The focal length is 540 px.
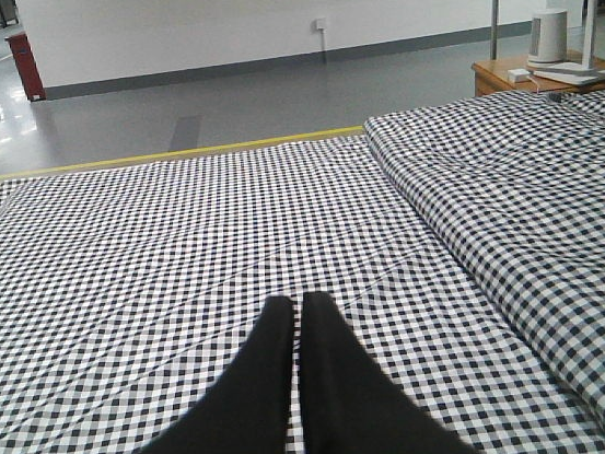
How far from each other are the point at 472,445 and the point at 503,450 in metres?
0.033

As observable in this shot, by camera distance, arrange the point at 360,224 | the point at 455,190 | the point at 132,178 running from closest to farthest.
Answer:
the point at 455,190, the point at 360,224, the point at 132,178

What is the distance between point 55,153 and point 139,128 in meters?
0.546

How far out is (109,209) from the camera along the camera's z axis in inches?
51.30

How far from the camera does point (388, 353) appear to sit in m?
0.766

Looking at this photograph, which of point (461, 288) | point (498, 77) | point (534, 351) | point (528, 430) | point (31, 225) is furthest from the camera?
point (498, 77)

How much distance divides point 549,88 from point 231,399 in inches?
72.78

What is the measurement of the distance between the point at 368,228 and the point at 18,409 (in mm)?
653

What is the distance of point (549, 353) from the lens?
2.230ft

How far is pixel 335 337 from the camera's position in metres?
0.097

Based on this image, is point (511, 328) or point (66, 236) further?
point (66, 236)

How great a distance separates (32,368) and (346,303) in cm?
48.5

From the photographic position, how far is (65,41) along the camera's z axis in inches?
173.35

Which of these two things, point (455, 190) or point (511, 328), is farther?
point (455, 190)

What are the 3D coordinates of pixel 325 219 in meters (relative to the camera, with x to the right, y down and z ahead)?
(0.048, -0.015, 1.121)

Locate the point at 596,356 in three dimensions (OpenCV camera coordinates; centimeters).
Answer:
(32.9, 14.4, 62.3)

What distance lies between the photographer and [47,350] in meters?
0.860

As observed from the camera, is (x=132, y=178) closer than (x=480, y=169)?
No

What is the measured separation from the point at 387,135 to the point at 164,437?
1340 millimetres

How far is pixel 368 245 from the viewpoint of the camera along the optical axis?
39.88 inches

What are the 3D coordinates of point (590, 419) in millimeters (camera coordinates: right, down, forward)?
(324, 216, 632)

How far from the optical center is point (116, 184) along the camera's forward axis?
1447 mm

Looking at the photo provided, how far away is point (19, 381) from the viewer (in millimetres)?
806
